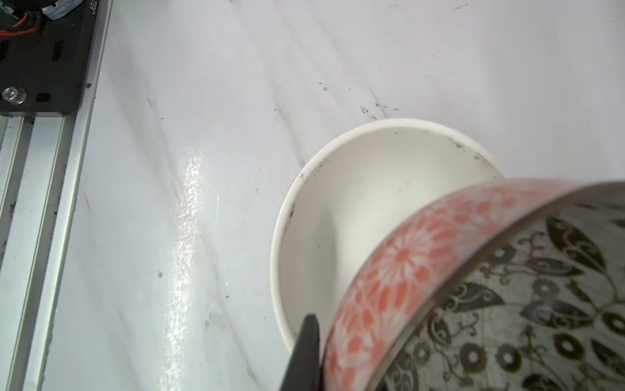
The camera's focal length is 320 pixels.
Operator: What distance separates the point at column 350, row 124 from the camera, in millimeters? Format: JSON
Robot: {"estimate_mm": 230}
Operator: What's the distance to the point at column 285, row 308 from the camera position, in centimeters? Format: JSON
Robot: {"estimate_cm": 14.9}
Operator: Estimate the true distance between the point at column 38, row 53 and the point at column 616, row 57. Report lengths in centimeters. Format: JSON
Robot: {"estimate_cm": 43.9}
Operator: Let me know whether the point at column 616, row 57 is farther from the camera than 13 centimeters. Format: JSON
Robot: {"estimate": true}
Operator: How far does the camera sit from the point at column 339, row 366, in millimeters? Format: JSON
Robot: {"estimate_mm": 71}
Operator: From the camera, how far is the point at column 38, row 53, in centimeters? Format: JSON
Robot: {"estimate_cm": 23.6}
